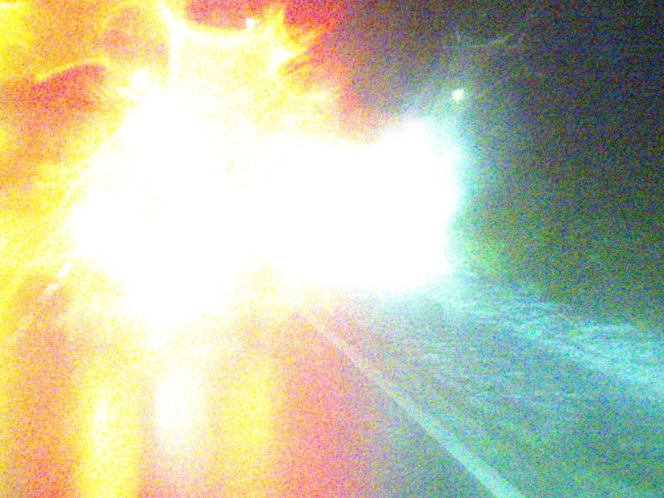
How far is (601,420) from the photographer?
13.3m

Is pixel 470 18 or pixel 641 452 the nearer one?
pixel 641 452

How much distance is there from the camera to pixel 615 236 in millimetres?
27117

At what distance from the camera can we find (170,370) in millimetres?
19917

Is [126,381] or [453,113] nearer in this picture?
[126,381]

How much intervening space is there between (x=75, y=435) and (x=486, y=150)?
19220 millimetres

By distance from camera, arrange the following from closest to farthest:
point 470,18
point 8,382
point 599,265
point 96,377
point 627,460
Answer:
point 627,460 → point 8,382 → point 96,377 → point 599,265 → point 470,18

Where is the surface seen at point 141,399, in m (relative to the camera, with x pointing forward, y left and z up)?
(19.89, 1.70, -1.33)

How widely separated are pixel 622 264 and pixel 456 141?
6.73m

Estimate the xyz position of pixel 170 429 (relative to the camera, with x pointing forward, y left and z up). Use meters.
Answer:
(19.88, 1.44, -1.60)

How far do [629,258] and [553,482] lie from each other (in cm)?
1578

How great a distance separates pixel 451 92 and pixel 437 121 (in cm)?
46

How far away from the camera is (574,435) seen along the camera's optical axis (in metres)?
12.7

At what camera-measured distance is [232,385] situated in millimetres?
19932

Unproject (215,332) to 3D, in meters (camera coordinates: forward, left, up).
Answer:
(19.90, 1.04, -0.75)

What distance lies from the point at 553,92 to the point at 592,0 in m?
8.08

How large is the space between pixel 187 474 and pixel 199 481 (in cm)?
12

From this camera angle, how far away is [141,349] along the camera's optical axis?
1976 cm

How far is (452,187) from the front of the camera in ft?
104

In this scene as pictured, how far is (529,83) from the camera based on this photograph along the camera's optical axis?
31.7 metres

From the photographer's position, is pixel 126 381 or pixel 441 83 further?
pixel 441 83

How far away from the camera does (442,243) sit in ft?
105

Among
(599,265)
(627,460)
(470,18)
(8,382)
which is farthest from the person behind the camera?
(470,18)
